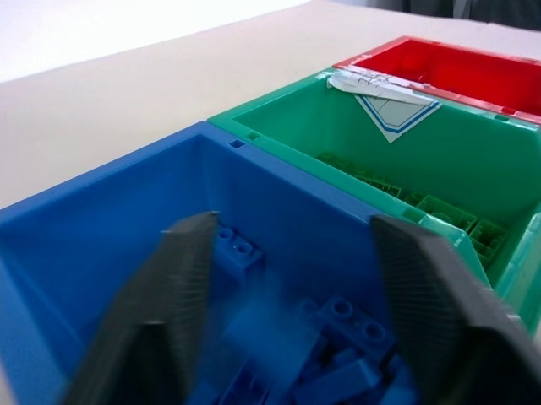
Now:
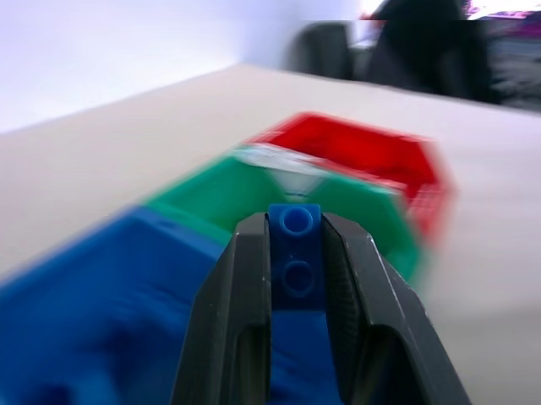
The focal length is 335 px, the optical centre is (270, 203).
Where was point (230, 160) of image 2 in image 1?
[310, 78]
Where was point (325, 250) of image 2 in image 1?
on the gripper
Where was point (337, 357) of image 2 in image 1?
on the gripper
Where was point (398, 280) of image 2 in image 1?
on the gripper
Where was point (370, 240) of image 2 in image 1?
on the gripper
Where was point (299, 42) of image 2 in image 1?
out of view
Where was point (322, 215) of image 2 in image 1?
on the gripper
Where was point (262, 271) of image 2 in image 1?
on the gripper
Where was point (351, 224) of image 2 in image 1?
on the gripper
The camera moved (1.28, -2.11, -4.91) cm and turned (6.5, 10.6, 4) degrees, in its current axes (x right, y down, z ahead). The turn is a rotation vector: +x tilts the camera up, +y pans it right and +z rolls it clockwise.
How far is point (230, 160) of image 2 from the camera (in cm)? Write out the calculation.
Match in image 1: (310, 78)
Lens distortion: small
With the camera's turn undone = (310, 78) rotated by (-6.5, -10.6, -4) degrees = (240, 120)
Parallax in y = 120 - 160 = -40 px
Pixels from centre = 120 - 203 = -83 px
Depth = (focal length × move down - pixels from centre × move ahead) / parallax = (335 × (-2.11) - (-83) × (-4.91)) / (-40) = (-706.85 - 407.53) / (-40) = -1114.38 / (-40) = 27.9 cm
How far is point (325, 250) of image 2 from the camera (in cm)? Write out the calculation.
Match in image 1: it moves with the camera, so can't triangulate
Depth by eye ≈ 8.5 cm
